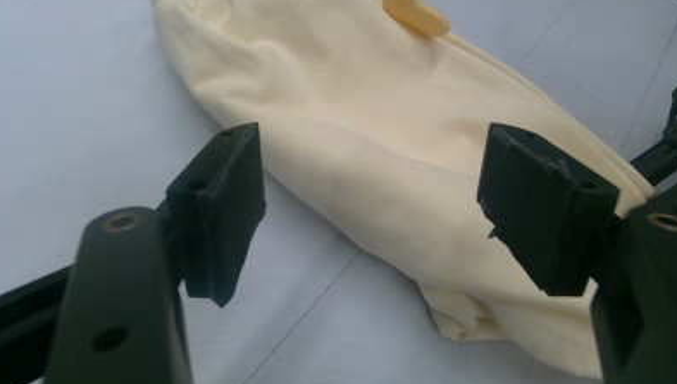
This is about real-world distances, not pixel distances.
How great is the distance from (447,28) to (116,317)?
0.22 m

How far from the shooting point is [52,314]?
0.07 metres

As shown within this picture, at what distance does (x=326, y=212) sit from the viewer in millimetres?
171

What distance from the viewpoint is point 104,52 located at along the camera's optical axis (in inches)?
8.57

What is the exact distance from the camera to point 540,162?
0.283 ft

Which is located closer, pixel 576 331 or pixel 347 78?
pixel 576 331

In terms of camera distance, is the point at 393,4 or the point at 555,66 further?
the point at 555,66

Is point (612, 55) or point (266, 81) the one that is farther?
point (612, 55)

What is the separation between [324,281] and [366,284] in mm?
19

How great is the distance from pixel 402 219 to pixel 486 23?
0.23 metres

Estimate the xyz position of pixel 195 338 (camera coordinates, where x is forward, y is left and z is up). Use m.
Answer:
(0.151, 0.057, -0.059)

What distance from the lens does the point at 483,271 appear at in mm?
151

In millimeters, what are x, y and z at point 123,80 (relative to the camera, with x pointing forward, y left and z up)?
(210, 120, 63)

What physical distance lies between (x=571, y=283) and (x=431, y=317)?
96mm

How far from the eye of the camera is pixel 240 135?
0.334 feet

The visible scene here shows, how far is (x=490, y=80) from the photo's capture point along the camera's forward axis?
0.707ft

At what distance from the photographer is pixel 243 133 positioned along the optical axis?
103 millimetres

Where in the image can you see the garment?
(397, 142)
